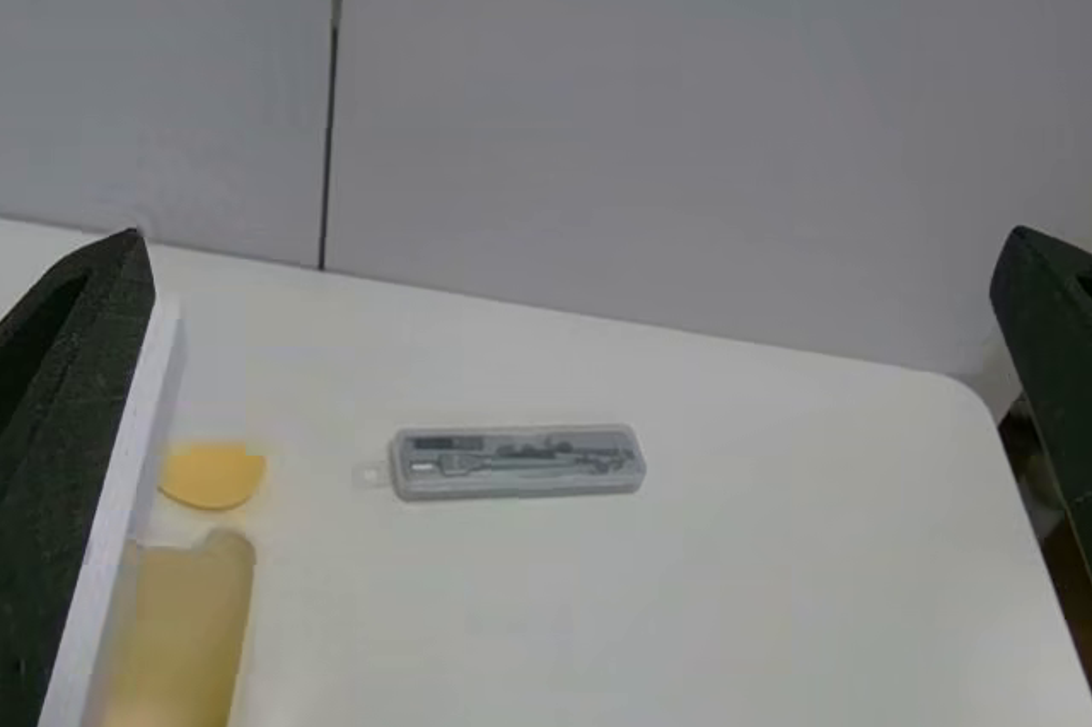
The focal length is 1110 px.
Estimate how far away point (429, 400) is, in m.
0.608
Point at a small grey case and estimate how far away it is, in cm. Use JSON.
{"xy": [519, 461], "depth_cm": 56.7}
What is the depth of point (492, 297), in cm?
67.3
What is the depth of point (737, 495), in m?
0.585
